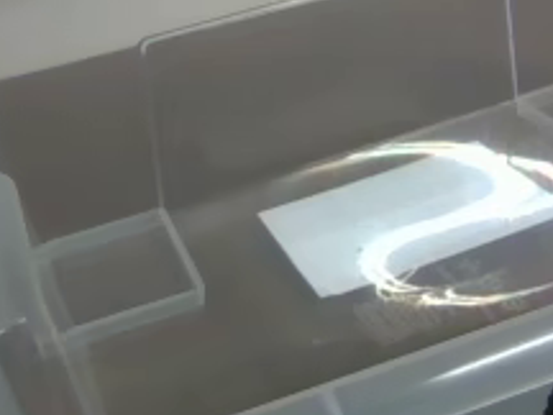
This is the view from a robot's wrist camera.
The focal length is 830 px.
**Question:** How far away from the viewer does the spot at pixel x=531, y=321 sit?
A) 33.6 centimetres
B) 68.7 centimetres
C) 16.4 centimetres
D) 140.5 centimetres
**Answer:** C)

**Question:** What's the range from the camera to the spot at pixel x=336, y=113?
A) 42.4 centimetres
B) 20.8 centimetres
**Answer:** A)

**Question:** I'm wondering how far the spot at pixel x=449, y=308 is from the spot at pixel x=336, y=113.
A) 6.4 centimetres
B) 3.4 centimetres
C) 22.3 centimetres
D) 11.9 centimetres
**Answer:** D)

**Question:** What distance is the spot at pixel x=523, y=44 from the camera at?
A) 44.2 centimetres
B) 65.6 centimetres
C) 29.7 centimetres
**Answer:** A)

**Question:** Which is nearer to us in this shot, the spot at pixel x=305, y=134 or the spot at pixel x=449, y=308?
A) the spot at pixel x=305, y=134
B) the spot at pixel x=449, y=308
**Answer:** B)

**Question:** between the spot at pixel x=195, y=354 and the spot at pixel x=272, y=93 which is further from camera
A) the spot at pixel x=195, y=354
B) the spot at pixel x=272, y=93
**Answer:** B)

